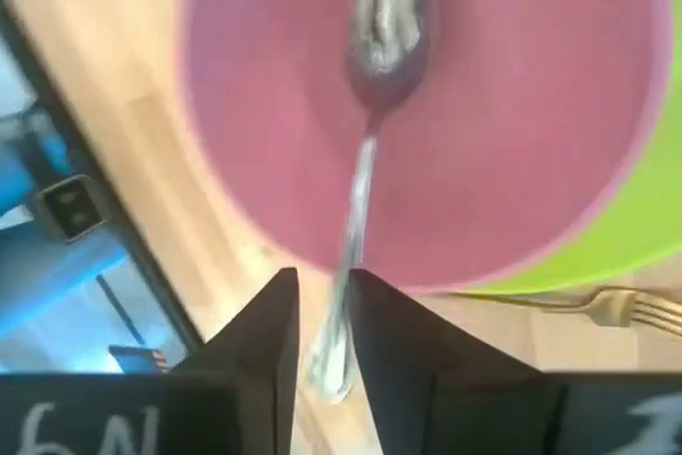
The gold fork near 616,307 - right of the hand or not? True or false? true
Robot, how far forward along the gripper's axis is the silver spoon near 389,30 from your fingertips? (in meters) 0.09
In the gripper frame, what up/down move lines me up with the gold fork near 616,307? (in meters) down by 0.05
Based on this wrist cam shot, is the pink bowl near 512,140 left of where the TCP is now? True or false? false
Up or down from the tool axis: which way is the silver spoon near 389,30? up
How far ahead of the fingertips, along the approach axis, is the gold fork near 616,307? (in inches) 3
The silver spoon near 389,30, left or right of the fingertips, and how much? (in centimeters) right by 3
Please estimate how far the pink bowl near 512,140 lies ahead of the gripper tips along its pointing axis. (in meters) 0.06
